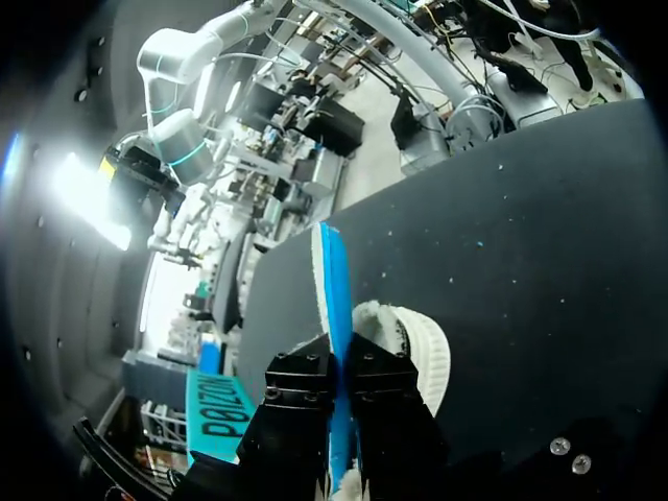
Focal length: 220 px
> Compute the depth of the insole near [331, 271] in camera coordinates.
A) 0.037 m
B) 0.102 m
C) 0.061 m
B
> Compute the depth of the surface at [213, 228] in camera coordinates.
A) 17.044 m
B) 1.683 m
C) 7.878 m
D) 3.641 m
D
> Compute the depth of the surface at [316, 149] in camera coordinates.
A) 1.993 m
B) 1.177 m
A
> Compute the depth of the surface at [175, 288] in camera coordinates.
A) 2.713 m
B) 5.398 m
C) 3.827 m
C
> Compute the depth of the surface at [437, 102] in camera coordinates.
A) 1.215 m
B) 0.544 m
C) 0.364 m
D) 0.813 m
A
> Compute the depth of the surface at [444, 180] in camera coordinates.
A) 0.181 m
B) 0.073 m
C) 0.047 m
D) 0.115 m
A
